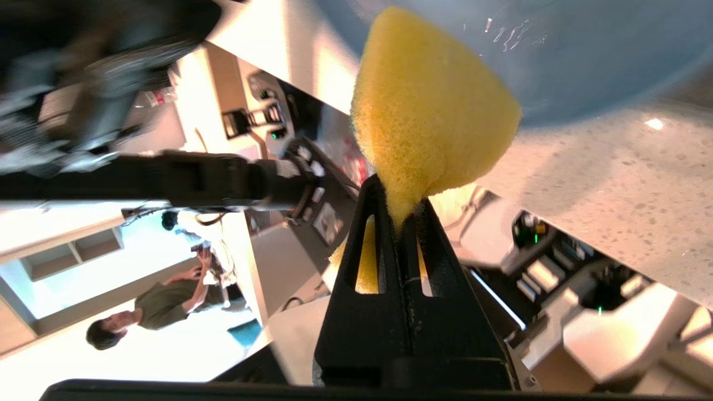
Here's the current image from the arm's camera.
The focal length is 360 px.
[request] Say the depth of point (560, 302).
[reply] 110.8cm
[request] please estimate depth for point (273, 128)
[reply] 242.1cm
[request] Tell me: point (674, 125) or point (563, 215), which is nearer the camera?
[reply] Point (674, 125)
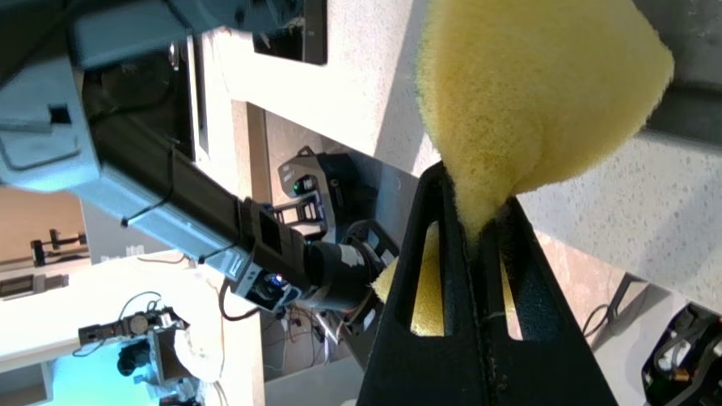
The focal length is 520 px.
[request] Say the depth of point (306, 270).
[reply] 62.9cm
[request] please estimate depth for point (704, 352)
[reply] 94.9cm
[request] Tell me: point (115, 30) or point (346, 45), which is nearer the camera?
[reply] Point (115, 30)
